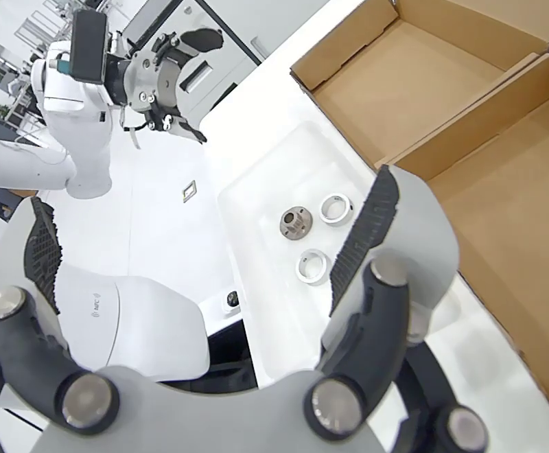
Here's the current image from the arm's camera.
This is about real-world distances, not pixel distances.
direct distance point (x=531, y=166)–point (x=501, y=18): 7.4 inches.
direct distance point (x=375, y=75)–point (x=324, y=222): 11.0 inches.
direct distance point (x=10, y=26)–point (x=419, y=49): 264.9 inches.
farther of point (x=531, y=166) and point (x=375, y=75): Point (x=375, y=75).
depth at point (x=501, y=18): 16.0 inches.
